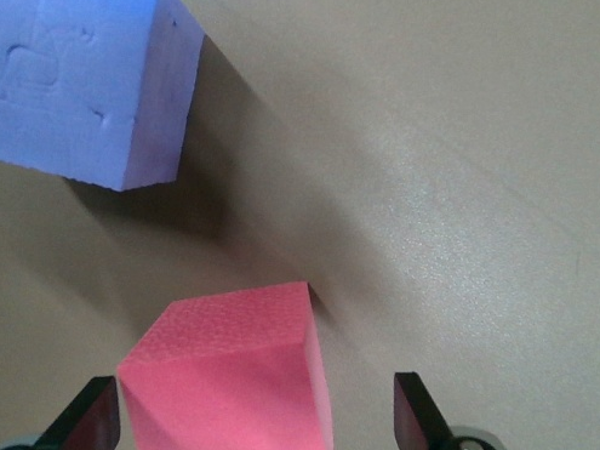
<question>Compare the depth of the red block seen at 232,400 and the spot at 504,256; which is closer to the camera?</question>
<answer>The nearer one is the red block seen at 232,400.</answer>
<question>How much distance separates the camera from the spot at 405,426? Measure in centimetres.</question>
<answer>It's 13.6 centimetres away.</answer>
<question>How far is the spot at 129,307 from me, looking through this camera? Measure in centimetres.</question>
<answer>Roughly 20.2 centimetres.</answer>
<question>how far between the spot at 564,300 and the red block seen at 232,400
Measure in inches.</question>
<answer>Roughly 5.7 inches.</answer>
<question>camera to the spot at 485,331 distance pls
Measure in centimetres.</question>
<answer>20.0 centimetres or so.</answer>
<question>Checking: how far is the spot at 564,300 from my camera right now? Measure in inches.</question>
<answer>Approximately 7.7 inches.</answer>
